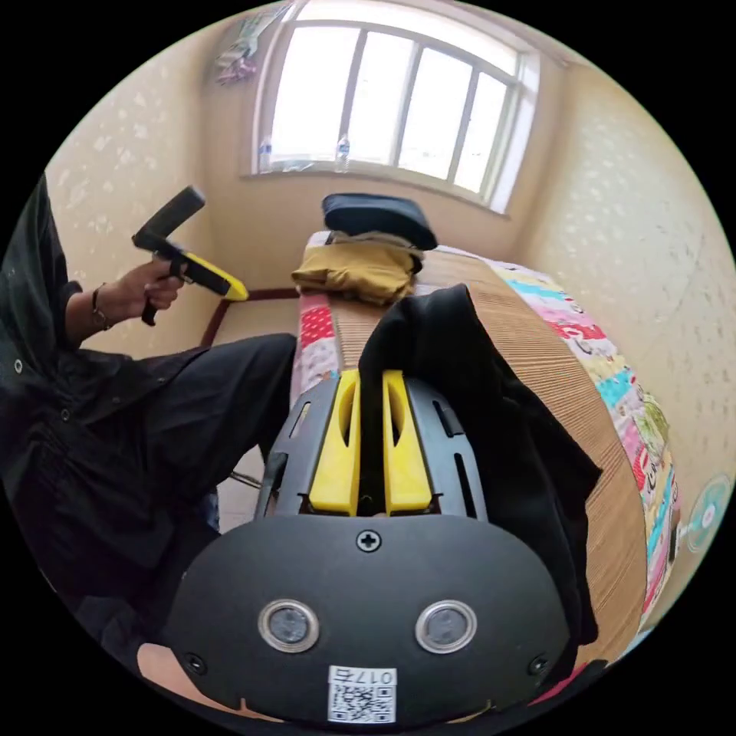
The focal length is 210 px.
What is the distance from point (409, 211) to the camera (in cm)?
56.0

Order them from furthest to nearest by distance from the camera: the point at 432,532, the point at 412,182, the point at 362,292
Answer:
the point at 412,182 > the point at 362,292 > the point at 432,532

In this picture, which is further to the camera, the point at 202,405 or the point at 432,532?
the point at 202,405

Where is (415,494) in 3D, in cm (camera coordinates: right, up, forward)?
(1.5, -3.7, 6.1)

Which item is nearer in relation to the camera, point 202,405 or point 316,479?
point 316,479

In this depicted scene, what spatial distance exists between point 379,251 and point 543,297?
997 mm

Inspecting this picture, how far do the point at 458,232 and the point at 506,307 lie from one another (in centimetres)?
108.9

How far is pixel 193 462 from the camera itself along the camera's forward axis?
0.260 metres

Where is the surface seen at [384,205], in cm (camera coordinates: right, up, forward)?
(5.3, 52.9, 54.9)

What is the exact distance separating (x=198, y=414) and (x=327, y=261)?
1.554ft

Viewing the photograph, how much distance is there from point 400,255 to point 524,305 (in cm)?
58.6

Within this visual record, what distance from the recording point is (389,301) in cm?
51.3

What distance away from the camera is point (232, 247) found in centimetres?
117.3

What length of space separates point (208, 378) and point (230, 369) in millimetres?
46

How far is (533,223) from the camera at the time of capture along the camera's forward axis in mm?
1198

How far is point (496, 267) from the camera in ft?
3.301

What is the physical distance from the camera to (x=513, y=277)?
38.46 inches

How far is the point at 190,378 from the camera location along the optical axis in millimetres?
308

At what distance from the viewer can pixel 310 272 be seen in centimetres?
48.7

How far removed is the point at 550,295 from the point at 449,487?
1.491 m

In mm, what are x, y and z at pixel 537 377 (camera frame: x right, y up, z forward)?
(449, -7, 463)

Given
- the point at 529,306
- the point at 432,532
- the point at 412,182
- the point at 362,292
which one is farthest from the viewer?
the point at 412,182
